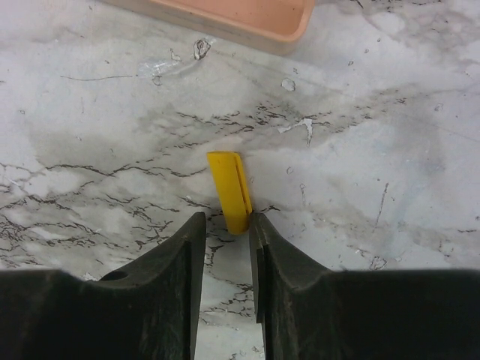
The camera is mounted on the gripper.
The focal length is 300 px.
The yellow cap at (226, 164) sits 2.8 cm from the gripper's fingertips.
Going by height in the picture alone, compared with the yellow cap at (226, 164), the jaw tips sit lower.
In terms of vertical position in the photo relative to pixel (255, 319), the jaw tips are further up.
